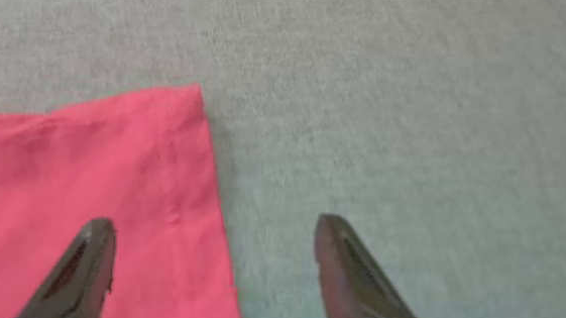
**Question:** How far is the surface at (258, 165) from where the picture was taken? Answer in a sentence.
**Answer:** The depth is 7 in.

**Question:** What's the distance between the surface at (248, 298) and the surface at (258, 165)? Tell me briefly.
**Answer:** About 2 in, straight-line.

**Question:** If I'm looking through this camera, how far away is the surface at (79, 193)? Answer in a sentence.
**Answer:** It's about 6 in away.

